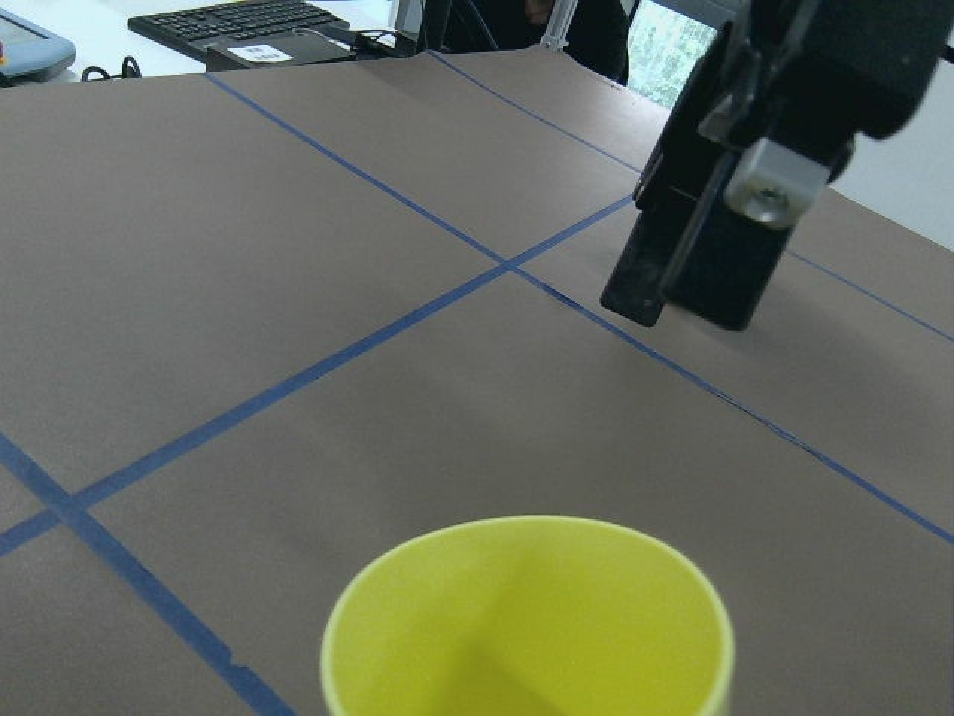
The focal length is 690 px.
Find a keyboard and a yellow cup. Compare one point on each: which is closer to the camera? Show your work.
Keyboard: at (187, 30), depth ~ 99.7 cm
Yellow cup: at (541, 615), depth ~ 16.1 cm
Compare the depths: 16.1 < 99.7
Answer: yellow cup
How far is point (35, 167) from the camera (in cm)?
49.8
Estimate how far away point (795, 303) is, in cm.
73.9
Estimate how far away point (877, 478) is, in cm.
52.6
